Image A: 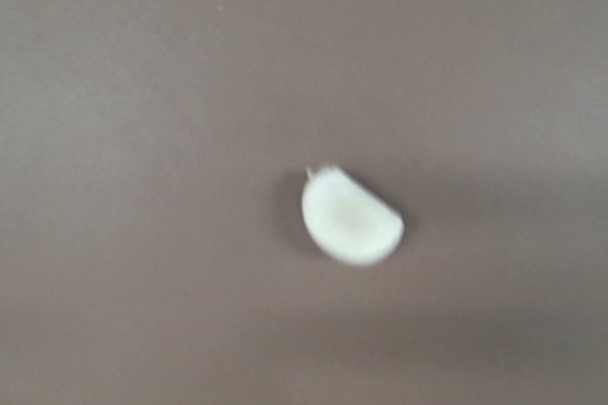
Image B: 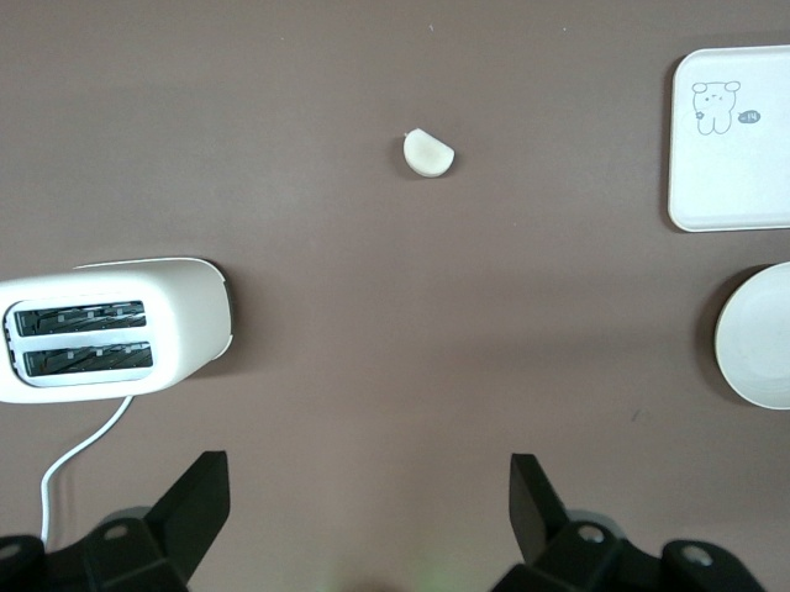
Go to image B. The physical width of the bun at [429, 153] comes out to 1.8 in.
